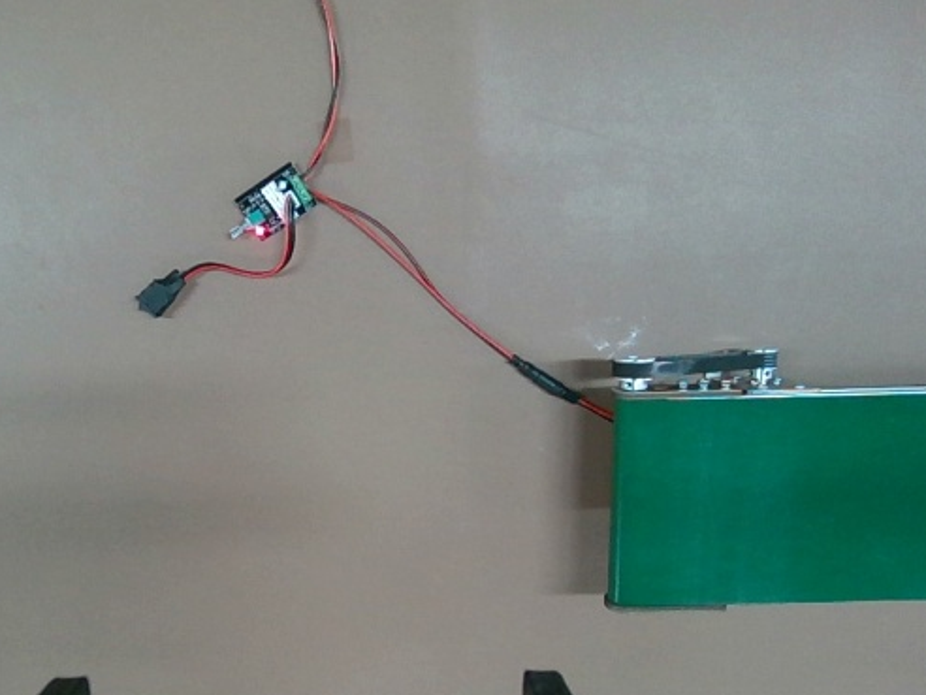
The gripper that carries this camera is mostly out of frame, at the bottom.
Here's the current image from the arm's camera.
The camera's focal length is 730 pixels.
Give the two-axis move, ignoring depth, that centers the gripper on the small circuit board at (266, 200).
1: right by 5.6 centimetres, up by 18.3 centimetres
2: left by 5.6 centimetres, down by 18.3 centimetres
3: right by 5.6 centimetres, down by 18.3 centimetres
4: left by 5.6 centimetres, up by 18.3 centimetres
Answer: 4
